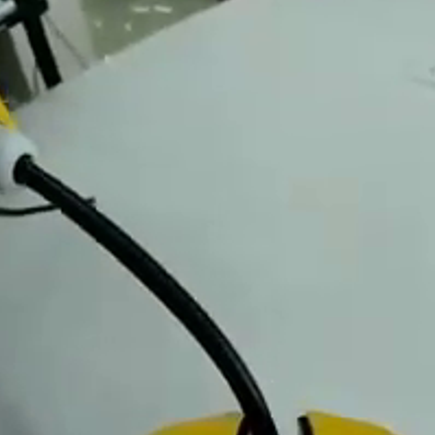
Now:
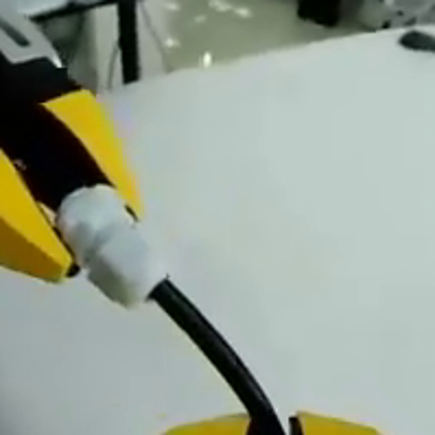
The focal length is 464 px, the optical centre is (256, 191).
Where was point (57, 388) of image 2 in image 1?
[27, 366]
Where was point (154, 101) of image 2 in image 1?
[74, 96]
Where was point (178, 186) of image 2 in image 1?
[107, 162]
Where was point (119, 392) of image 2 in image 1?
[81, 353]
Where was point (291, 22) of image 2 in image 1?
[211, 4]
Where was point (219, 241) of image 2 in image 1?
[152, 196]
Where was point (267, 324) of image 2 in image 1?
[209, 254]
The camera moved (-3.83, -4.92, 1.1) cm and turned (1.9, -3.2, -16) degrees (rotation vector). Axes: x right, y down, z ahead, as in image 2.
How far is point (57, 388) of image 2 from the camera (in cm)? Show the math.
Same point in image 1: (27, 366)
Lens distortion: too large to triangulate
Estimated depth ≈ 27.3 cm
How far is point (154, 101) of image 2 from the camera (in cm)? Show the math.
Same point in image 1: (74, 96)
Lens distortion: too large to triangulate
Estimated depth ≈ 61.7 cm
